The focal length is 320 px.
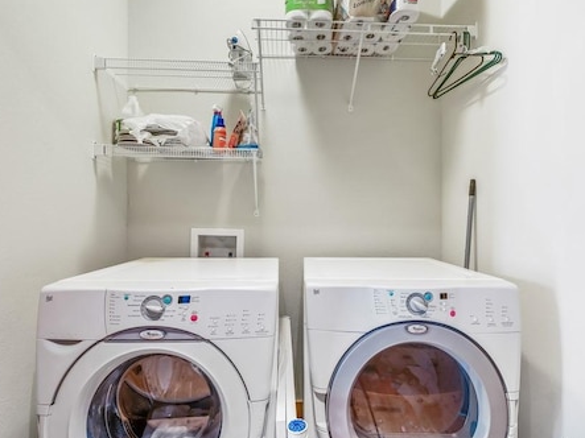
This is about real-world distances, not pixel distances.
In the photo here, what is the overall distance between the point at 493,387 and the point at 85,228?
1.61m

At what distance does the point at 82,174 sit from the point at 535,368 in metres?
1.89

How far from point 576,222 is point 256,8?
1.75 meters

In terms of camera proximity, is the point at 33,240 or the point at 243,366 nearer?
the point at 243,366

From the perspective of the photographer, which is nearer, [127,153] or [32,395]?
[32,395]

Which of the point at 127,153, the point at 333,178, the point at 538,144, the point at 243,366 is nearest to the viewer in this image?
the point at 243,366

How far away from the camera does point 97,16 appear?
1.46 meters

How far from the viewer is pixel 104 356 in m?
0.88

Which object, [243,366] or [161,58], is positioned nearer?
[243,366]

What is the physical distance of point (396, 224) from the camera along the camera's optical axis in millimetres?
1756

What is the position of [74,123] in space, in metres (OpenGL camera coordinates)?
(-0.89, 0.39, -1.31)

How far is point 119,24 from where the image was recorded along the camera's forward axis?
5.39 ft

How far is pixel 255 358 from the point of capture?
2.95ft

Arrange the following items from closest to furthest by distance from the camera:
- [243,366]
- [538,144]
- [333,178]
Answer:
1. [243,366]
2. [538,144]
3. [333,178]

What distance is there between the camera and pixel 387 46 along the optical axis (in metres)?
1.56

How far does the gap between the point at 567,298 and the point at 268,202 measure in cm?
129

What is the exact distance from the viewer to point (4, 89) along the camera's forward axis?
97 cm

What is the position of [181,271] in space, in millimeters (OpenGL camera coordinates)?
(-418, -198, -1203)

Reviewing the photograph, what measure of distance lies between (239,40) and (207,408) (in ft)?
4.77

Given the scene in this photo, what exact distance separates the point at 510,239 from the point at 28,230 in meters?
1.71

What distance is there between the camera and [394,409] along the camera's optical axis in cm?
106

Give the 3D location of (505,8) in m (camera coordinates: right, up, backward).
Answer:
(0.83, 0.82, -1.23)

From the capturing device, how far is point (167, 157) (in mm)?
1583
